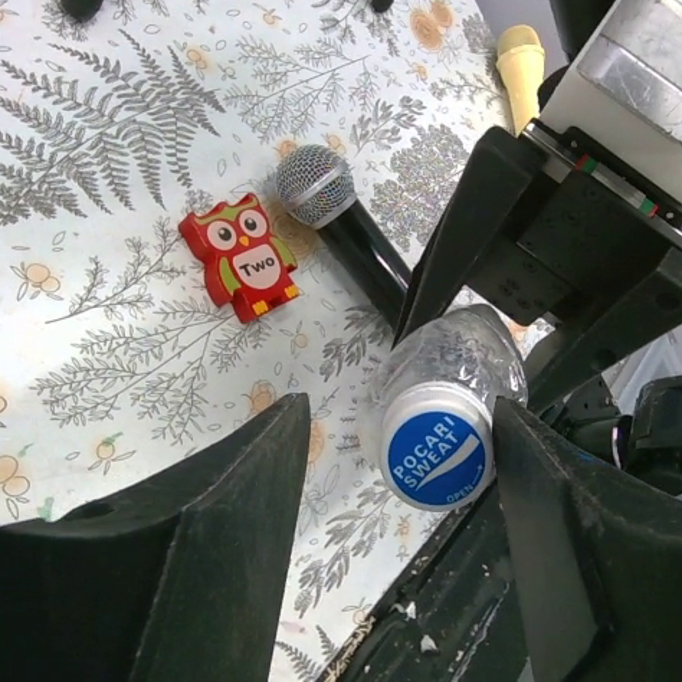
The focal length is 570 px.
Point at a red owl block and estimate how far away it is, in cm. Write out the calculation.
Location: (249, 264)
Edge pixels: (217, 206), (268, 309)
Size in the image = sqrt((268 - 217)^2 + (309 - 206)^2) = 115 px
True size: about 6.7 cm
Depth = focal length * true size / size in the image = 570 * 6.7 / 115 = 33.2 cm
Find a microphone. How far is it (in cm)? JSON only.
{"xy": [317, 192], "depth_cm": 34.7}
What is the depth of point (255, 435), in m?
0.11
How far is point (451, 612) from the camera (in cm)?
40.6
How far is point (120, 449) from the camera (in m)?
0.28
